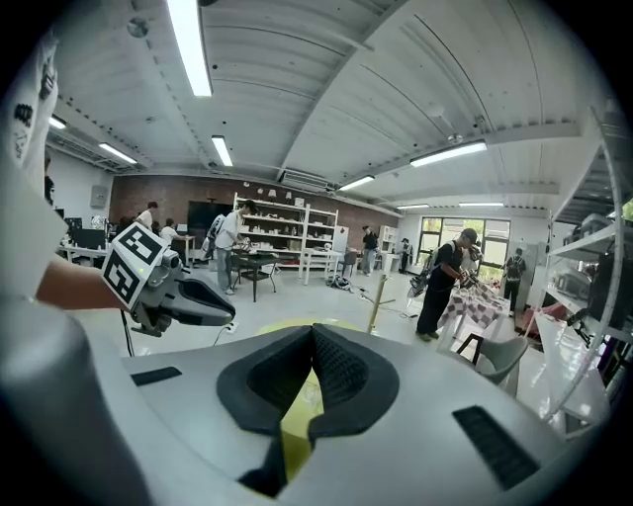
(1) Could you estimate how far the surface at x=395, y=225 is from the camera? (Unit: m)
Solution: around 5.73 meters
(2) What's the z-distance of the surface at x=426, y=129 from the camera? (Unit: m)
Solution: around 1.50 meters
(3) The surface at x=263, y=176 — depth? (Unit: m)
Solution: around 4.15 meters
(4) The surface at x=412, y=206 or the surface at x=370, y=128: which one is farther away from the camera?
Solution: the surface at x=412, y=206
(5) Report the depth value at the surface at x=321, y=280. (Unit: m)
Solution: around 3.80 meters
